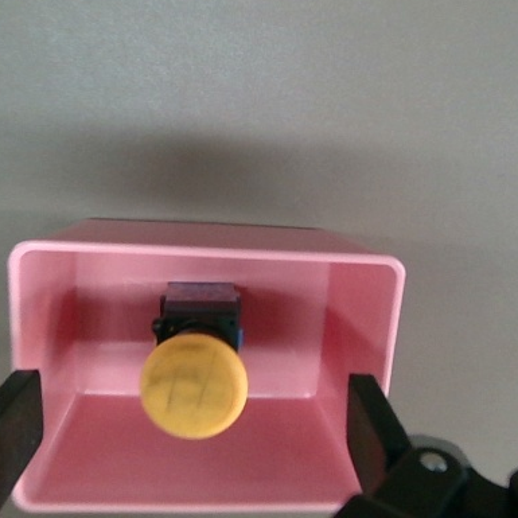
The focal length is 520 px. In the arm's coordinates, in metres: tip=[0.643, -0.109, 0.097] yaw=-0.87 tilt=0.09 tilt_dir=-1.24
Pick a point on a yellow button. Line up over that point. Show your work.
Yellow button: at (191, 386)
Spot straight below the gripper: (197, 355)
Offset right in the image ~ -0.002 m
Offset up in the image ~ -0.010 m
Image right, in the arm's axes = (cos(yaw), sin(yaw)) = (cos(-0.87), sin(-0.87)) = (0.645, -0.764)
Image up, in the arm's axes = (-sin(yaw), cos(yaw)) = (0.764, 0.645)
Move = offset right * image right + offset up * image up = -0.002 * (0.645, -0.764) + (-0.010) * (0.764, 0.645) = (-0.009, -0.005) m
Target = tip + move = (0.643, -0.109) + (-0.009, -0.005) = (0.634, -0.114) m
Distance to move = sqrt((-0.009)**2 + (-0.005)**2) = 0.010 m
Lined up before moving (within 0.02 m)? 0.010 < 0.02, so yes
